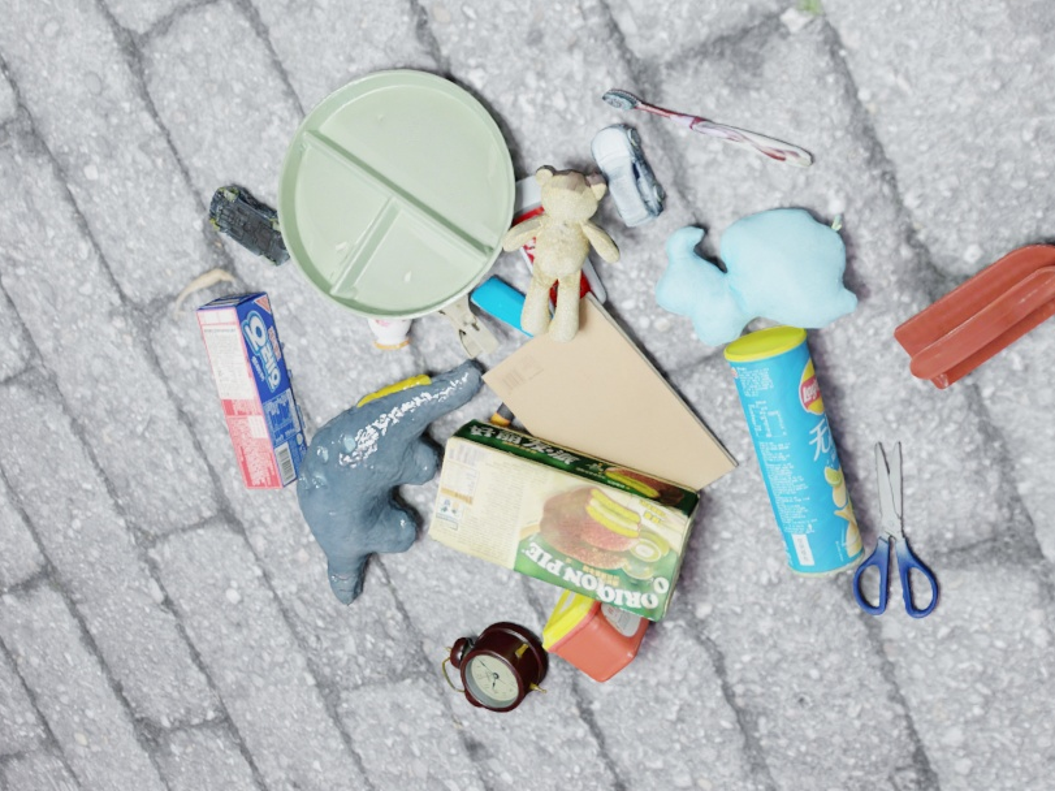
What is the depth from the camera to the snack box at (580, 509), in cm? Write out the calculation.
Edge pixels: (441, 473), (682, 560)
True size across the view: about 24.2 cm
Size in the image = sqrt((682 - 441)^2 + (560 - 473)^2) = 256 px
Focal length: about 1190 px
Distance from the camera = focal length * true size / size in the image = 1190 * 24.2 / 256 = 112.5 cm
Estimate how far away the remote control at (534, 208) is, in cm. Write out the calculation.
Edge pixels: (532, 175), (598, 301)
True size across the view: about 13.0 cm
Size in the image = sqrt((598 - 532)^2 + (301 - 175)^2) = 142 px
Distance from the camera = focal length * true size / size in the image = 1190 * 13.0 / 142 = 108.9 cm
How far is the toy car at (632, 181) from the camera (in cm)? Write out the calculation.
Edge pixels: (608, 126), (650, 221)
True size across the view: about 9.1 cm
Size in the image = sqrt((650 - 608)^2 + (221 - 126)^2) = 104 px
Distance from the camera = focal length * true size / size in the image = 1190 * 9.1 / 104 = 104.1 cm
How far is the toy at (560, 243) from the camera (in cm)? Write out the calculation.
Edge pixels: (600, 177), (523, 328)
True size across the view: about 14.9 cm
Size in the image = sqrt((600 - 523)^2 + (328 - 177)^2) = 169 px
Distance from the camera = focal length * true size / size in the image = 1190 * 14.9 / 169 = 104.9 cm
